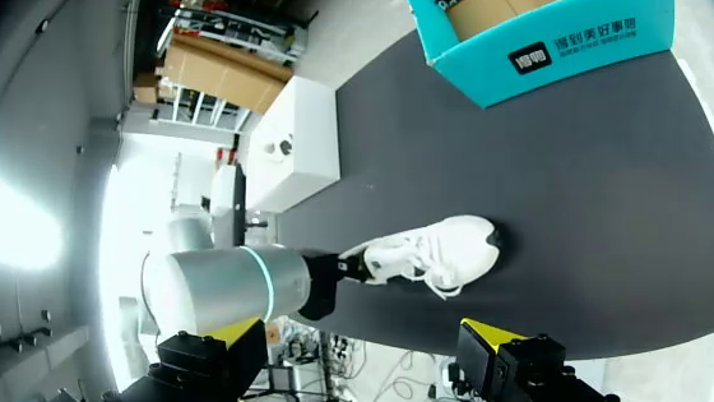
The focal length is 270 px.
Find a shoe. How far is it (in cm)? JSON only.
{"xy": [448, 253], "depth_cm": 37.4}
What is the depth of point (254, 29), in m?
2.67
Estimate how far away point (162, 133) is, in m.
3.91
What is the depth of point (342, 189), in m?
0.69
